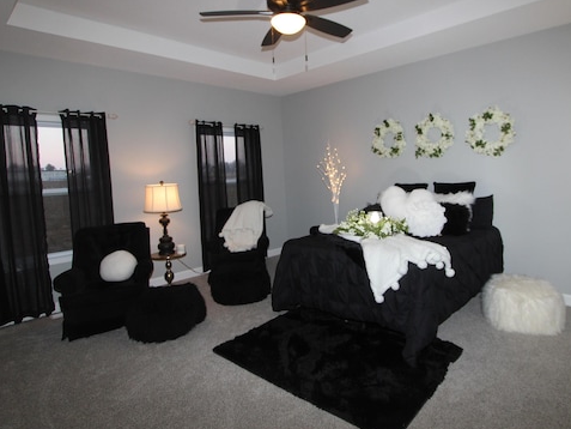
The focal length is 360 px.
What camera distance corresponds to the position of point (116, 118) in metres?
4.70

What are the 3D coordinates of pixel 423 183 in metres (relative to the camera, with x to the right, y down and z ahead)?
(1.76, -0.39, 4.50)

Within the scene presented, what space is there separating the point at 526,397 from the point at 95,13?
4.70 m

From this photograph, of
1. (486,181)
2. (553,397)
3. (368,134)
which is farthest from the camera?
(368,134)

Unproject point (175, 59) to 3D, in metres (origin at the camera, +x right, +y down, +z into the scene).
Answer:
(-1.24, -1.77, 4.36)

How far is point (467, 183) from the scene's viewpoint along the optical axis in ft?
13.3

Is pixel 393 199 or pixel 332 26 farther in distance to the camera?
pixel 393 199

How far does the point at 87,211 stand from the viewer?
4.49 metres

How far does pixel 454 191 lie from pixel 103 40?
404 centimetres

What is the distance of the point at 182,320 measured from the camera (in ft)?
11.0

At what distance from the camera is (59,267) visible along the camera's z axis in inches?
171

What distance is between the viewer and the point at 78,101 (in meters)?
4.45

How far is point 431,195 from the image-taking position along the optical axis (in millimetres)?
3735

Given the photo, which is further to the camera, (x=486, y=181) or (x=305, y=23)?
(x=486, y=181)

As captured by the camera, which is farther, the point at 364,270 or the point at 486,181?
the point at 486,181

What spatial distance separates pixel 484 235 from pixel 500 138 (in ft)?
3.75

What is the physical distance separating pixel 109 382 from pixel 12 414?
1.76 ft

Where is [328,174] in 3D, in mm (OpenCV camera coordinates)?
(708, -637, 5786)

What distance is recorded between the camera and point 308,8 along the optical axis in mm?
2569

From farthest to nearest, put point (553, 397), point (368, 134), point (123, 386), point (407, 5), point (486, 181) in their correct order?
point (368, 134), point (486, 181), point (407, 5), point (123, 386), point (553, 397)

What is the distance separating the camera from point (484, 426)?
194 centimetres

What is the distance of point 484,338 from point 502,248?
1387 millimetres

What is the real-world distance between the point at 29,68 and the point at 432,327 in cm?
469
